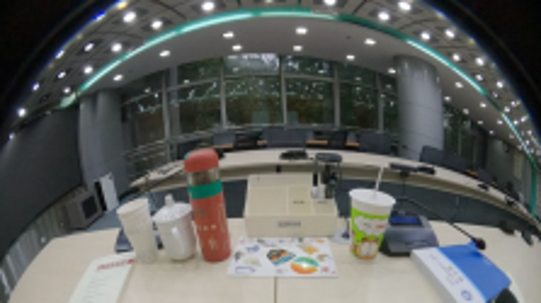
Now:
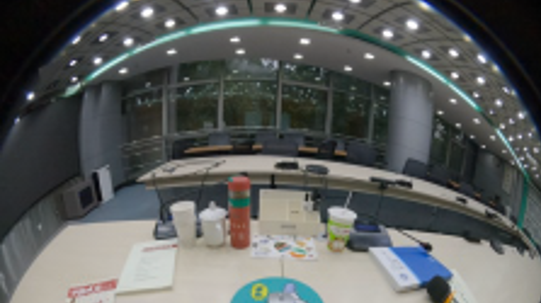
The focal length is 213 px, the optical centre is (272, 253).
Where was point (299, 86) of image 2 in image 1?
[303, 79]
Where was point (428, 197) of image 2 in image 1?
[451, 185]
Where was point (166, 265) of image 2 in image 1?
[112, 290]
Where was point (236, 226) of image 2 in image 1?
[202, 228]
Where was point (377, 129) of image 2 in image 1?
[386, 121]
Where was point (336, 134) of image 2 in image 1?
[346, 127]
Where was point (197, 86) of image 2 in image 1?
[197, 86]
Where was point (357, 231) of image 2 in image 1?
[393, 226]
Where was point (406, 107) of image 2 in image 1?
[415, 93]
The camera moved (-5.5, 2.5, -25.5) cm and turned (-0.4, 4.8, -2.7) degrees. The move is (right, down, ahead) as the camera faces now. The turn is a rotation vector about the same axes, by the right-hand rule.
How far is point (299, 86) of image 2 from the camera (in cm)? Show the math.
In image 1: (303, 79)
Lens distortion: too large to triangulate
Depth: about 385.7 cm
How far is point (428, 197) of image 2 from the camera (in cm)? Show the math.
In image 1: (451, 185)
Lens distortion: too large to triangulate
Depth: about 169.6 cm
